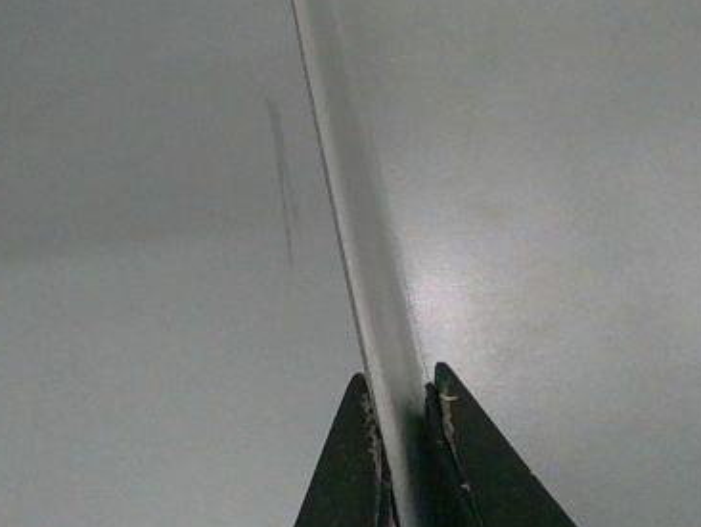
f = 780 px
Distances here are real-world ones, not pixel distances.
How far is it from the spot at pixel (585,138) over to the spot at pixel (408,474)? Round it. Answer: 6 centimeters
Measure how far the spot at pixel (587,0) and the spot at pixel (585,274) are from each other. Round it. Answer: 5 centimeters
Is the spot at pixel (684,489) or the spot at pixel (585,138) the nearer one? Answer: the spot at pixel (684,489)
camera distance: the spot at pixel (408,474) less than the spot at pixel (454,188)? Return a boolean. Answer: true
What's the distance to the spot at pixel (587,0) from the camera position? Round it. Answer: 14 centimeters
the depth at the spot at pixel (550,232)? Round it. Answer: 12 centimeters
